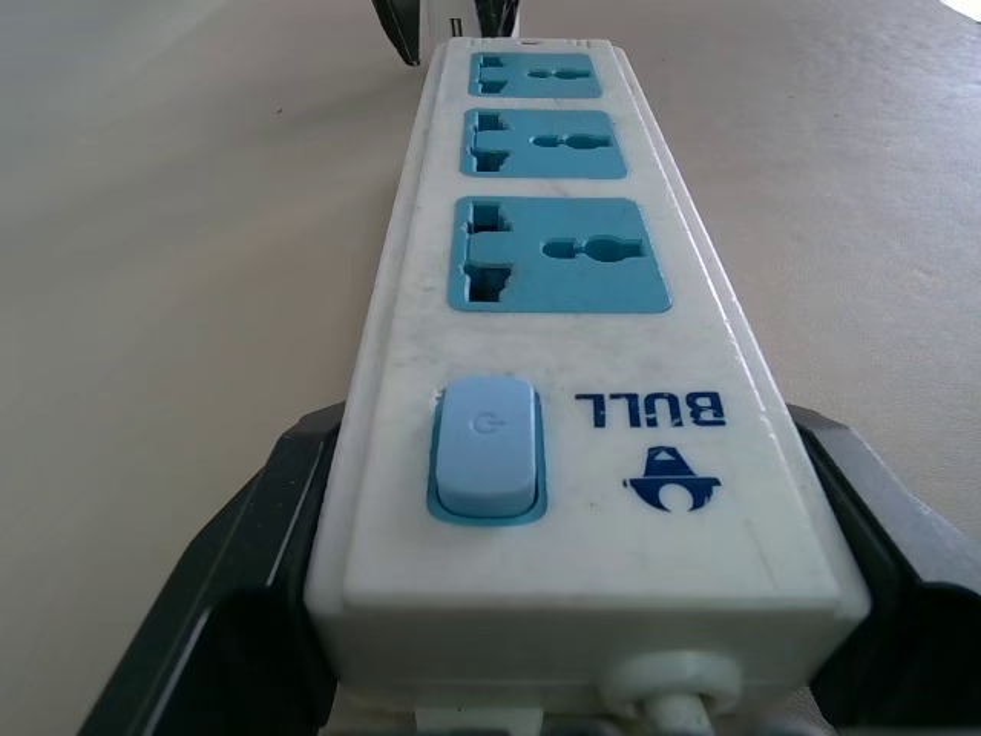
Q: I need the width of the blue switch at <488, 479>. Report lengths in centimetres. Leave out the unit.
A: 1.1
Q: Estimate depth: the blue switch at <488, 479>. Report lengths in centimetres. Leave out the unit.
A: 6.3
